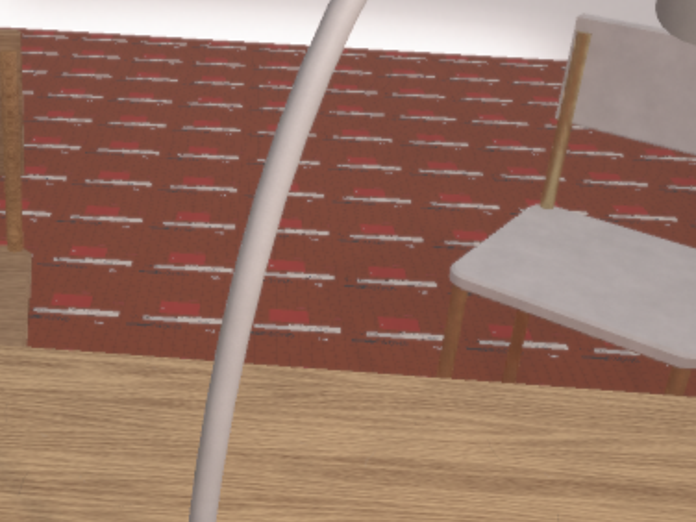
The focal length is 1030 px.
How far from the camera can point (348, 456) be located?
636mm

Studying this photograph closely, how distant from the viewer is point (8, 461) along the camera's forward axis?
586mm

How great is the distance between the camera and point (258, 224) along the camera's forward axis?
0.384m

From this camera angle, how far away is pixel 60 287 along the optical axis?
2571 mm
